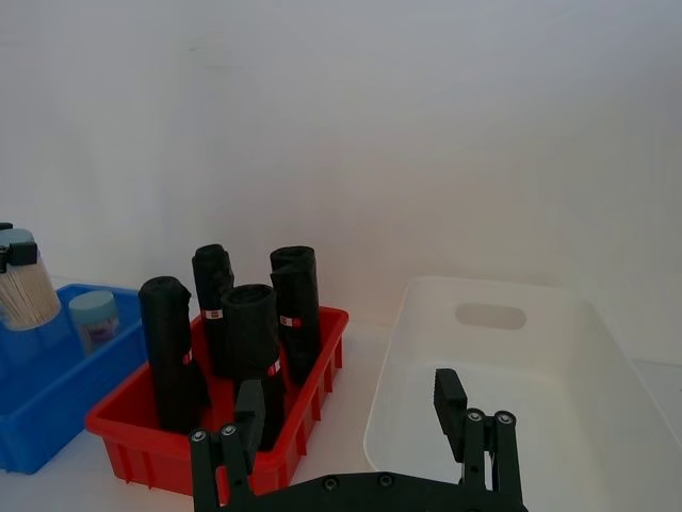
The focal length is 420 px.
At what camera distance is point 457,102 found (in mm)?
470

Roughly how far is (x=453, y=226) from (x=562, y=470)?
0.28m

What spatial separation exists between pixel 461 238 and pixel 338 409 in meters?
0.26

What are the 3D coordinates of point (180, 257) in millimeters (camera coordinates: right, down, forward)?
(-255, 2, 675)

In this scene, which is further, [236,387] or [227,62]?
[227,62]

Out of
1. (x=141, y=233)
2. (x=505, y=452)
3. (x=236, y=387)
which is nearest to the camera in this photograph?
(x=505, y=452)

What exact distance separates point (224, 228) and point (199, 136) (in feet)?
0.45

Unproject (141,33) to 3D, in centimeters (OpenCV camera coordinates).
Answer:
(-25.8, -29.1, 54.2)

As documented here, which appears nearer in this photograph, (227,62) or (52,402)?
(52,402)

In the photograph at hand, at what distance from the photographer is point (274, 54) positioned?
0.51 meters

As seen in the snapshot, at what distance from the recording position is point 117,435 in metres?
0.34

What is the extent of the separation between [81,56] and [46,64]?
66mm

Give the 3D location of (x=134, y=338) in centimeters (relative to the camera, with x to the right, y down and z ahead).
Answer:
(-23.6, 9.5, 48.2)

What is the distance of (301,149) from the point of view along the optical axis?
0.55 m

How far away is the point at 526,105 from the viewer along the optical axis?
1.480 ft

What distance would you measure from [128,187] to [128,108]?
0.12 meters

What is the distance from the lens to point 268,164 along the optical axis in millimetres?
568

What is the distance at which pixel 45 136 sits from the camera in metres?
0.65

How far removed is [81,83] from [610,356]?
733 millimetres

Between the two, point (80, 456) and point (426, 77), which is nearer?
point (80, 456)

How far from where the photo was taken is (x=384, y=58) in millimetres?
474

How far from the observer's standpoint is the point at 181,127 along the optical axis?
582 millimetres

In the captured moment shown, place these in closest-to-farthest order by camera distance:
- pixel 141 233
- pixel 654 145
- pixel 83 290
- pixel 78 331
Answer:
1. pixel 654 145
2. pixel 78 331
3. pixel 83 290
4. pixel 141 233
